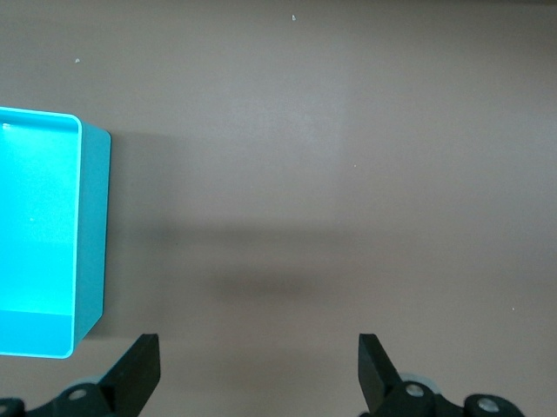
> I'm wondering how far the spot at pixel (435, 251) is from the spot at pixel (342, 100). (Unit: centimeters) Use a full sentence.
The distance of the spot at pixel (342, 100) from the spot at pixel (435, 251) is about 28.3 cm.
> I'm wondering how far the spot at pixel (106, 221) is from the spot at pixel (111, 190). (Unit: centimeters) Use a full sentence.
The distance of the spot at pixel (111, 190) from the spot at pixel (106, 221) is about 4.9 cm.
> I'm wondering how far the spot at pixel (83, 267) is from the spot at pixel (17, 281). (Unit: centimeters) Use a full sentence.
The distance of the spot at pixel (17, 281) from the spot at pixel (83, 267) is about 15.5 cm.
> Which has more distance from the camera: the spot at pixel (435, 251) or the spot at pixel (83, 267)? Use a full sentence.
Depth comparison of the spot at pixel (83, 267) and the spot at pixel (435, 251): the farther is the spot at pixel (435, 251).
